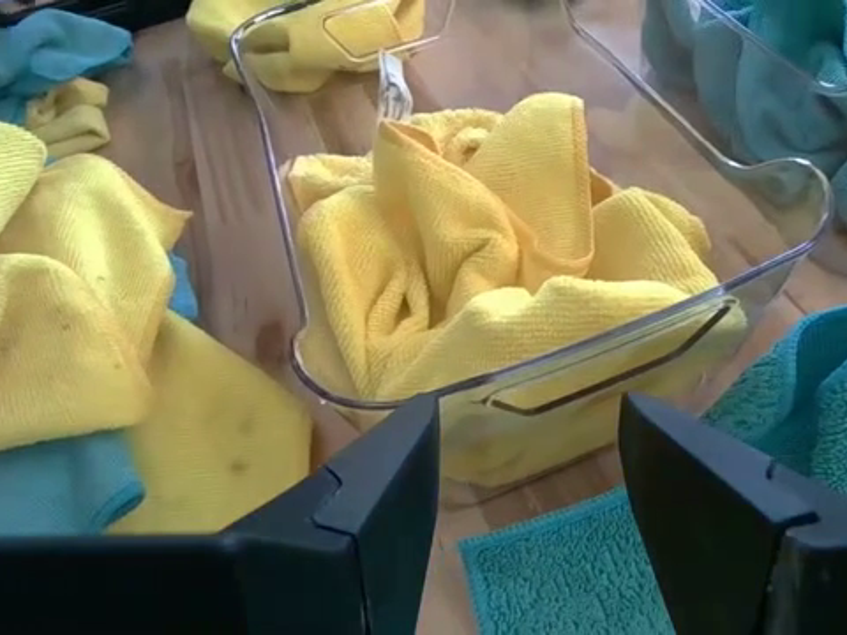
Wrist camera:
Q1. For the fingers to point straight at the teal towel at (x=826, y=424), how much horizontal and vertical travel is needed?
A1. 0.110 m right and 0.049 m down

Q2. How far ahead along the tool axis is the teal towel at (x=826, y=424) from the TCP?
A2. roughly 0.080 m

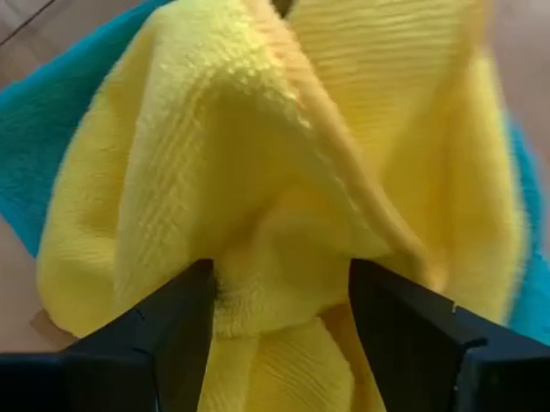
Q3. For the fingers to point straight at the yellow towel at (x=268, y=199), how much horizontal and vertical travel is needed?
A3. 0.006 m left and 0.022 m up

Q4. How far ahead along the tool axis is the teal towel at (x=0, y=151) from the TCP?
A4. roughly 0.036 m

